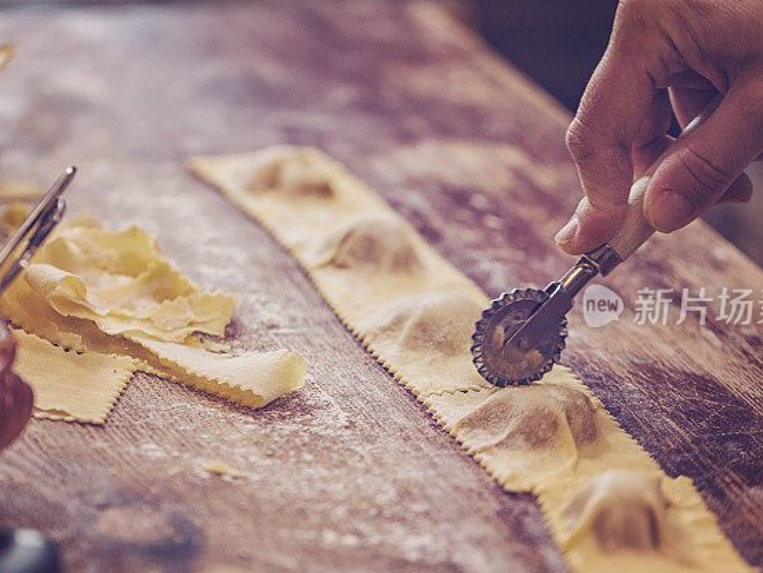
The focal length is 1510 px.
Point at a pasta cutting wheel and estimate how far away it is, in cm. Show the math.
Pixel: (545, 311)
Edges: (484, 377), (719, 95)
Span in the image = sqrt((719 - 484)^2 + (377 - 95)^2) = 367 px
Physical span ≈ 15.0 cm
Depth = focal length * physical span / span in the image = 1510 * 15.0 / 367 = 61.7 cm
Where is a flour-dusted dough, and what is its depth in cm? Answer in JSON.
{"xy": [489, 417], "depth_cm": 59.4}
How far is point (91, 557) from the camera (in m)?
0.509
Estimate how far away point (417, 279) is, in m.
0.711
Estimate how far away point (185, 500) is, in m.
0.540
